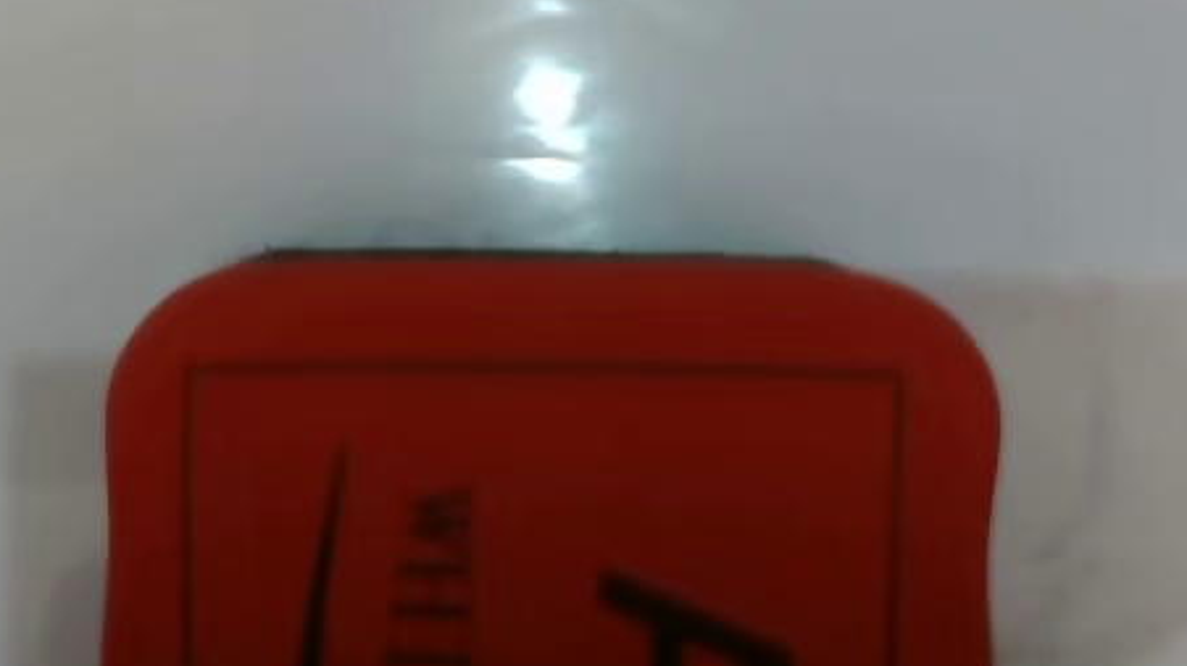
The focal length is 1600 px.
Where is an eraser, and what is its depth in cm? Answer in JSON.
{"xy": [554, 546], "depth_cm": 9.0}
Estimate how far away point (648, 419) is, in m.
0.089
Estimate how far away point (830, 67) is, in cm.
11.6
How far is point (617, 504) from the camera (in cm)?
8.9
